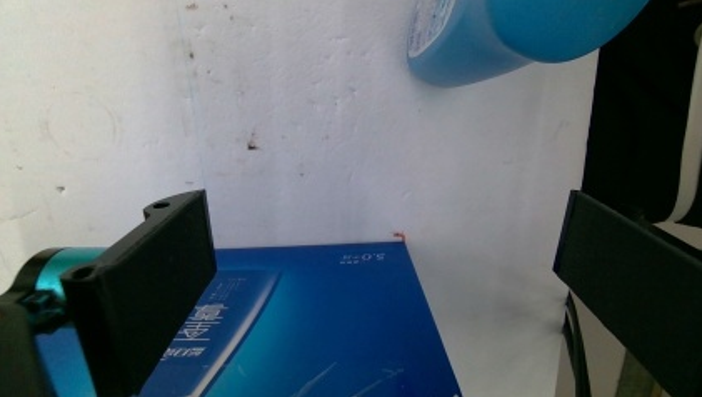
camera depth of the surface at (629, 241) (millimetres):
77
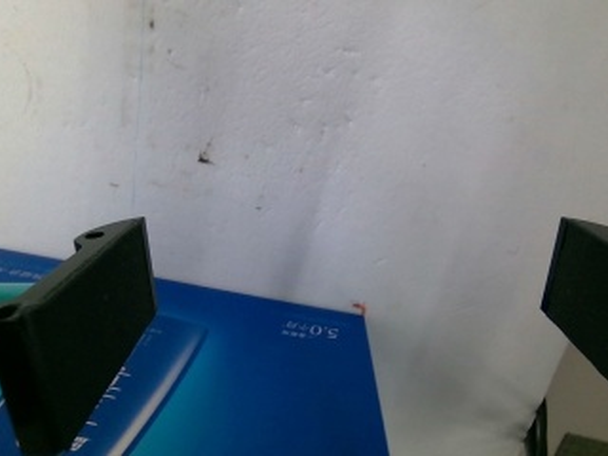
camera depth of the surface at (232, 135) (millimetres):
235
